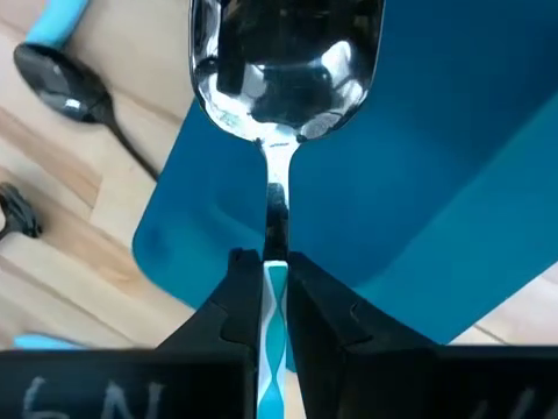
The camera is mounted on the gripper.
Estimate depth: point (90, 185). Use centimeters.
23.6 centimeters.
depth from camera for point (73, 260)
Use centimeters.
26.9 centimeters.
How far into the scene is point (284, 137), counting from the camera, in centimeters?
8.9 centimeters.
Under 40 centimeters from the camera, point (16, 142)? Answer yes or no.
Yes.
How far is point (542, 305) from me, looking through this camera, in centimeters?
20.0 centimeters.
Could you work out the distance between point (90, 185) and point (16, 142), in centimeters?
5.9 centimeters.
